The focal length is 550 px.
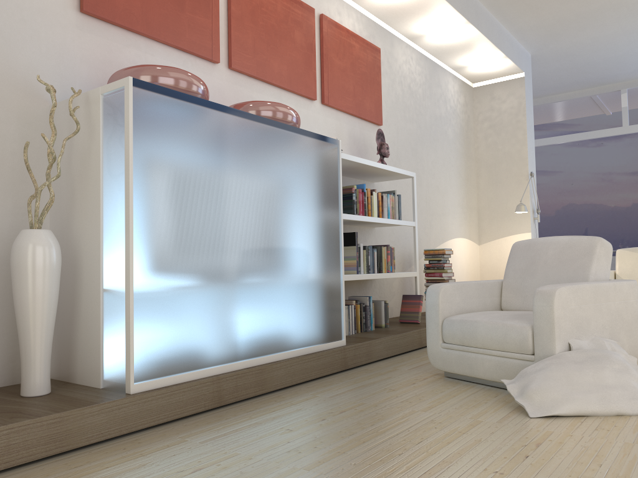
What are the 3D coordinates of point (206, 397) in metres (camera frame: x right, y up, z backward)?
(-0.55, -0.77, -2.68)

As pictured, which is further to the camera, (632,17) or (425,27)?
(632,17)

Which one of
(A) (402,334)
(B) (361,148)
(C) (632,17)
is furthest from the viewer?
(C) (632,17)

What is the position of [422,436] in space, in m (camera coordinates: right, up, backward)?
(0.42, -0.80, -2.23)

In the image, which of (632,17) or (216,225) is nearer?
(216,225)

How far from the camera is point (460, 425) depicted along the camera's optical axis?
238cm

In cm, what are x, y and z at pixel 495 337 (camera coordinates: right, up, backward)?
(97, -54, -305)

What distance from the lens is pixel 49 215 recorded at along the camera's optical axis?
282cm

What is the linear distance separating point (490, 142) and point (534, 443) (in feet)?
20.0

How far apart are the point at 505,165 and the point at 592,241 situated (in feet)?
14.4

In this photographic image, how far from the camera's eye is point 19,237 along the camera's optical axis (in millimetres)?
2389

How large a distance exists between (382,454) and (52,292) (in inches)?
61.3

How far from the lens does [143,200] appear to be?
2.48 m

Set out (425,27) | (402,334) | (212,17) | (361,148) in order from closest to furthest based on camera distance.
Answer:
(212,17) < (402,334) < (361,148) < (425,27)

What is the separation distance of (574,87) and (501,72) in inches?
101

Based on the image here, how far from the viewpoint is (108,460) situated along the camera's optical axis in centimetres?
203

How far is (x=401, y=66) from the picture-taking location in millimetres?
6054

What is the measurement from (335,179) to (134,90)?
158 cm

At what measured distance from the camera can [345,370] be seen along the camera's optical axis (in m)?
3.69

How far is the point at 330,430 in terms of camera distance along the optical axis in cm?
235

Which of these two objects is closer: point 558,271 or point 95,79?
point 95,79

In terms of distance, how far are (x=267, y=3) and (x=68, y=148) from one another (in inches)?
86.1

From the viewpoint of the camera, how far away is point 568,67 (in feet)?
27.0
